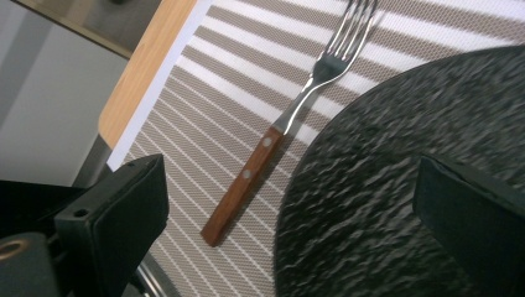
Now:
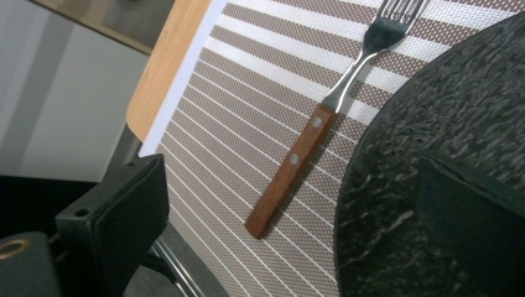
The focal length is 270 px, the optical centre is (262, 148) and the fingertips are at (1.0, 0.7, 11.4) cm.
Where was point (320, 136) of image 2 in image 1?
[269, 155]
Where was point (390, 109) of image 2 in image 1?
[326, 134]
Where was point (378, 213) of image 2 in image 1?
[312, 225]
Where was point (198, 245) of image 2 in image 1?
[159, 252]
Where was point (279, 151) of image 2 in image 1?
[236, 166]
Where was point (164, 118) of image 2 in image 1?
[134, 128]
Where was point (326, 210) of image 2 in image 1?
[273, 222]
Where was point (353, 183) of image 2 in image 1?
[292, 198]
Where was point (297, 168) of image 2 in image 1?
[249, 183]
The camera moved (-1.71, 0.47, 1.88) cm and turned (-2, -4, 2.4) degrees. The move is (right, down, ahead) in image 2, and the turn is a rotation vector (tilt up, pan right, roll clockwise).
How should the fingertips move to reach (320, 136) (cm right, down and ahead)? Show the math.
In image 1: (269, 155)
Lens distortion: small
Corrected for the turn = (269, 155) rotated by (2, 4, -2.4) degrees = (288, 145)
Parallax in x = 288 - 320 = -32 px
Pixels from centre = 288 - 262 = 26 px
Depth = (focal length * move right - pixels from centre * move ahead) / parallax = (270 * (-1.71) - 26 * 1.88) / (-32) = (-461.7 - 48.88) / (-32) = -510.58 / (-32) = 16.0 cm
Right of the camera = (x - centre x) * depth / focal length = (320 - 262) * 16.0 / 270 = 3.4 cm
Down from the camera = (y - centre y) * depth / focal length = (136 - 148) * 16.0 / 270 = -0.7 cm
From the fingertips = (right, down, depth) - fingertips = (3.4, -0.7, 16.0) - (1.0, 0.7, 11.4) = (2.4, -1.4, 4.6) cm
Would closing now pinch that exact spot? no
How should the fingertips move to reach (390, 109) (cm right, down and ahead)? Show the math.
In image 1: (326, 134)
Lens distortion: small
Corrected for the turn = (326, 134) rotated by (2, 4, -2.4) degrees = (346, 121)
Parallax in x = 346 - 390 = -44 px
Pixels from centre = 346 - 262 = 84 px
Depth = (focal length * move right - pixels from centre * move ahead) / parallax = (270 * (-1.71) - 84 * 1.88) / (-44) = (-461.7 - 157.92) / (-44) = -619.62 / (-44) = 14.1 cm
Right of the camera = (x - centre x) * depth / focal length = (390 - 262) * 14.1 / 270 = 6.7 cm
Down from the camera = (y - centre y) * depth / focal length = (109 - 148) * 14.1 / 270 = -2.0 cm
From the fingertips = (right, down, depth) - fingertips = (6.7, -2.0, 14.1) - (1.0, 0.7, 11.4) = (5.7, -2.7, 2.7) cm
Would closing now pinch that exact spot? no
